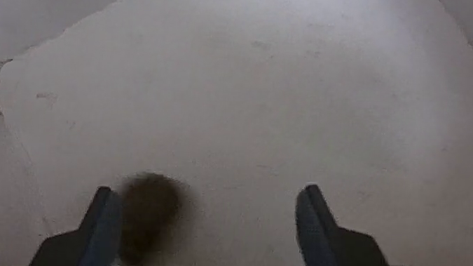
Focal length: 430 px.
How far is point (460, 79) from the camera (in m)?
0.205
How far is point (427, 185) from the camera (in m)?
0.186
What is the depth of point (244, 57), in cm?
20.6
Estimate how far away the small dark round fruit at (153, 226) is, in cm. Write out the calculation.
Real span ≈ 3.8 cm
Edges: (153, 173), (153, 260)
Span in the image = 260 − 173 = 87 px
Distance = focal length × real span / span in the image = 430 × 3.8 / 87 = 18.8 cm
